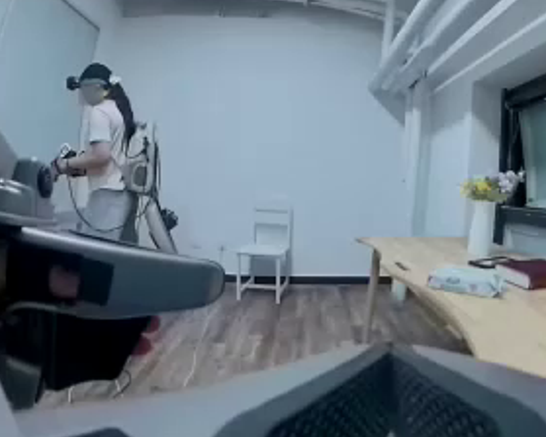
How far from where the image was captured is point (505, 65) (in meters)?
1.180

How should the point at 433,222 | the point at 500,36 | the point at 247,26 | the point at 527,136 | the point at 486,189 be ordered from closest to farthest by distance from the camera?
1. the point at 486,189
2. the point at 500,36
3. the point at 527,136
4. the point at 433,222
5. the point at 247,26

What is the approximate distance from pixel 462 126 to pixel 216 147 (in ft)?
7.090

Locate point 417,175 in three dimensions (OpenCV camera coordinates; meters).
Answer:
(1.203, -0.373, 2.281)

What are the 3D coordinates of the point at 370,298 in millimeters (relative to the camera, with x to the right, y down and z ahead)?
(494, 436, 1488)

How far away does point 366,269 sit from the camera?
110.34 inches

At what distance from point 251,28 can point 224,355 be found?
9.124 feet

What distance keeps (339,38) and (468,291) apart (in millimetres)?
2822

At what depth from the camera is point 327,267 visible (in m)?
2.857

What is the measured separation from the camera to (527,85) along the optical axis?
1.267m

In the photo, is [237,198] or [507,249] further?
[237,198]

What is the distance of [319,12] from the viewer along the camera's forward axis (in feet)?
8.568

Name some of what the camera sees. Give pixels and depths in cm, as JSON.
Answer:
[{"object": "book", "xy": [535, 275], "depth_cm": 56.9}, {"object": "pack", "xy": [468, 285], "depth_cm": 59.7}, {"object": "white chair", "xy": [263, 247], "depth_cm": 273.8}]

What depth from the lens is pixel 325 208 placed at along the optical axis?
2793mm

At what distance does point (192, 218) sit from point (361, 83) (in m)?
2.054

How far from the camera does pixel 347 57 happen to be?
262.2 cm

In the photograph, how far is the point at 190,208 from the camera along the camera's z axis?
2951 millimetres

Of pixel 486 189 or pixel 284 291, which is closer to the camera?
pixel 486 189
